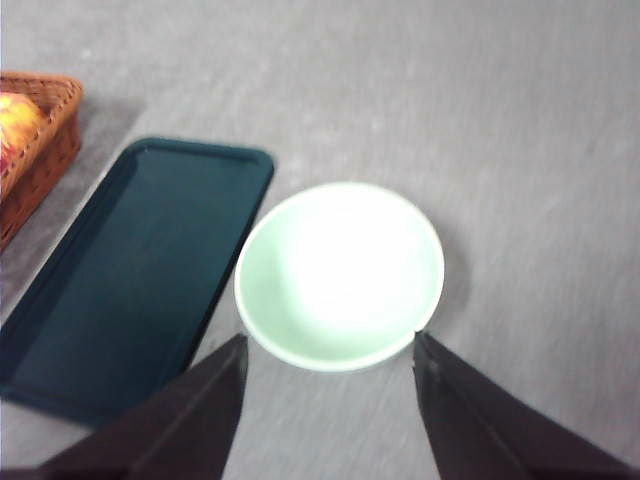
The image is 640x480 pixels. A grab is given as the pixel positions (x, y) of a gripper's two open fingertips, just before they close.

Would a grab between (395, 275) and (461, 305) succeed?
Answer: Yes

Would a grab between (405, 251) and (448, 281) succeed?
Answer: No

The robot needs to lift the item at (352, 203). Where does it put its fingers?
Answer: [[400, 271], [452, 260]]

